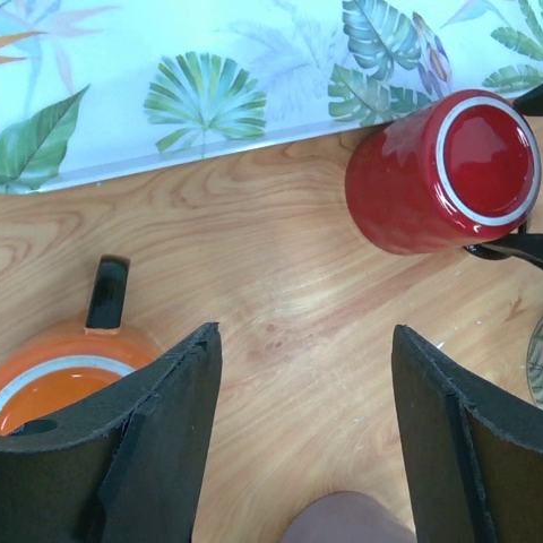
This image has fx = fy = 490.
**Question:** If the camera pans right, does the orange mug leave the frame later or earlier than whatever is at the centre right now?
**Answer:** earlier

**Question:** Which way should the orange mug slide to reach the nearer side edge of the photo, left or right?
**Answer:** left

**Question:** For a narrow frame that holds only half the photo, right or left, which half should go in so the handle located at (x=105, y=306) is excluded?
**Answer:** right

**Question:** Which vertical line of a 3x3 composition grid lies farther from the tray located at (x=66, y=93): right or left?
**Answer:** right

